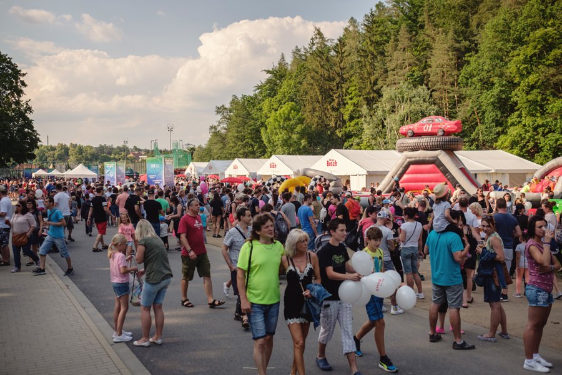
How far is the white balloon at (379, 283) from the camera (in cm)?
519.1
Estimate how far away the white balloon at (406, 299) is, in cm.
562.9
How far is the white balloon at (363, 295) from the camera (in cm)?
512.1
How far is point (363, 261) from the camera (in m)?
5.27
